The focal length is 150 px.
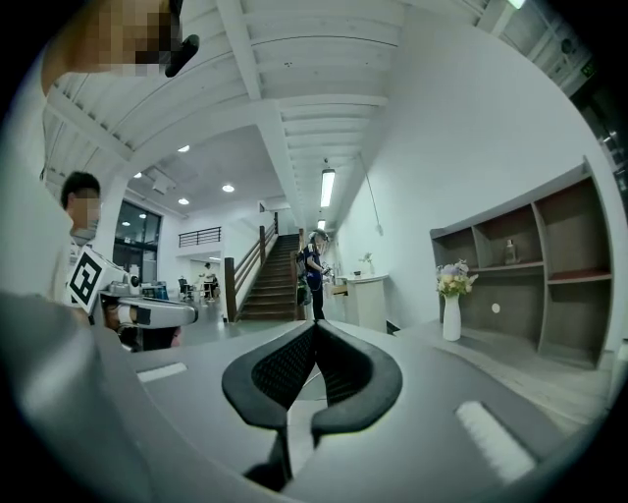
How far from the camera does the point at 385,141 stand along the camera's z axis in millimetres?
1309

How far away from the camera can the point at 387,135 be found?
1231 millimetres

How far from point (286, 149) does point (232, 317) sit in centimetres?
295.1

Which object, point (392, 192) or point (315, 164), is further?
point (315, 164)

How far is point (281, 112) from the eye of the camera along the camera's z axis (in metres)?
1.285

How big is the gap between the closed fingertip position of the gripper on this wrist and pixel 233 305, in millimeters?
3050

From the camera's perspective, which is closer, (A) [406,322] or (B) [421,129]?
(B) [421,129]

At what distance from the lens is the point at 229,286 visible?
100.09 inches

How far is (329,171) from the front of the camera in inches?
78.20

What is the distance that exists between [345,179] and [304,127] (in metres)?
1.445

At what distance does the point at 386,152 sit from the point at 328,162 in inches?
44.41

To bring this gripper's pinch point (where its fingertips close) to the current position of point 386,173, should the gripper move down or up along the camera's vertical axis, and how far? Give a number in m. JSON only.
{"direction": "up", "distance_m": 0.893}

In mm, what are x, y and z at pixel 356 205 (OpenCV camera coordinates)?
(758, -795, 2616)

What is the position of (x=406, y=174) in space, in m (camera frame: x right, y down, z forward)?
(0.806, -0.659, 1.108)

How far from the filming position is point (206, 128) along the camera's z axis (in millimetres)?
1044

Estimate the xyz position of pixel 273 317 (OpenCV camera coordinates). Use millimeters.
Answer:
(-796, 1297, 2580)

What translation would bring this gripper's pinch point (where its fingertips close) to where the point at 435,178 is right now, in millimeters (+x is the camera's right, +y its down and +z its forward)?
(831, -540, 692)

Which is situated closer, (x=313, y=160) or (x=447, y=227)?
(x=447, y=227)

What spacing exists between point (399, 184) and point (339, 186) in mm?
1933

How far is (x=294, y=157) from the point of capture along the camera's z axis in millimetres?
2051

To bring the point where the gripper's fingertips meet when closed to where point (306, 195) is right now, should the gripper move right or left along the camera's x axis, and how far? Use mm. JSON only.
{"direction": "left", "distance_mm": 194}

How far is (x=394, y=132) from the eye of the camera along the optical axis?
109.2 centimetres

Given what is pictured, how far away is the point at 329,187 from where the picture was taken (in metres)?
2.371

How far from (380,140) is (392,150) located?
317mm

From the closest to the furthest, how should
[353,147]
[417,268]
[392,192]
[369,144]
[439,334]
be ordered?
[439,334] < [417,268] < [392,192] < [369,144] < [353,147]

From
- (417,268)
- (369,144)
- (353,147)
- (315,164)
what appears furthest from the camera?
(315,164)

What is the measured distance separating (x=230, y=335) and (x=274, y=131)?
9.175ft
